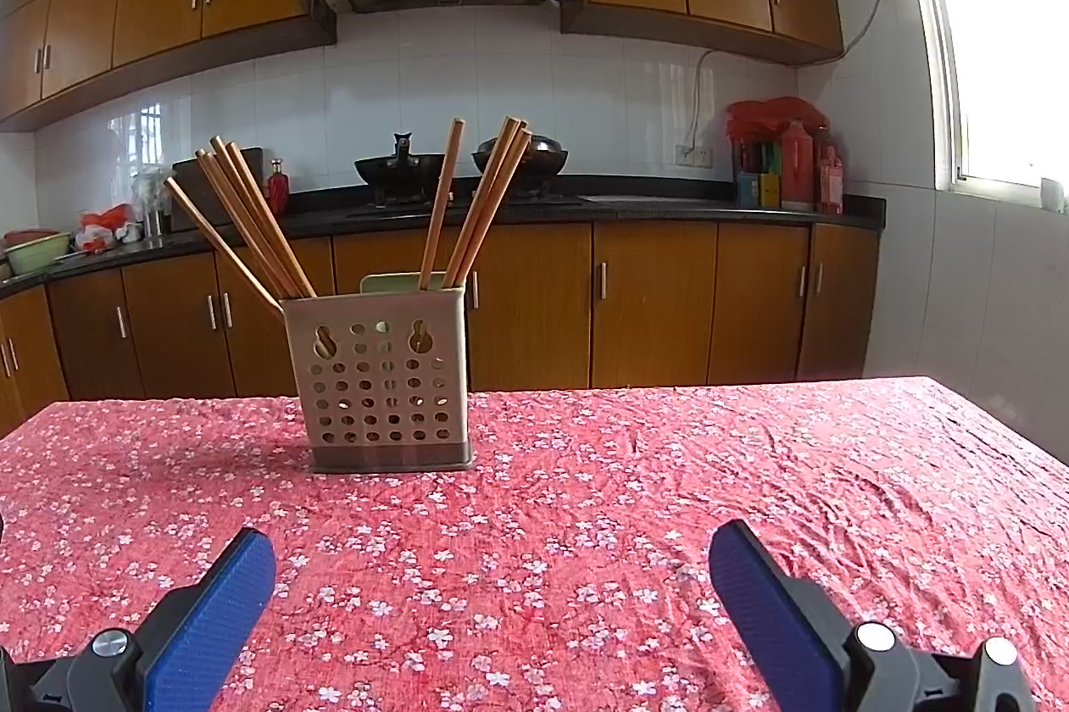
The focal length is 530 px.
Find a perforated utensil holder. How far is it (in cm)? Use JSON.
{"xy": [378, 362], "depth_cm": 37.0}
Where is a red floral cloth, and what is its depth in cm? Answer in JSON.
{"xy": [492, 706], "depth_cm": 20.4}
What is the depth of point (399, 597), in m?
0.27
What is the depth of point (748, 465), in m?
0.39
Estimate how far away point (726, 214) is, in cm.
148.7
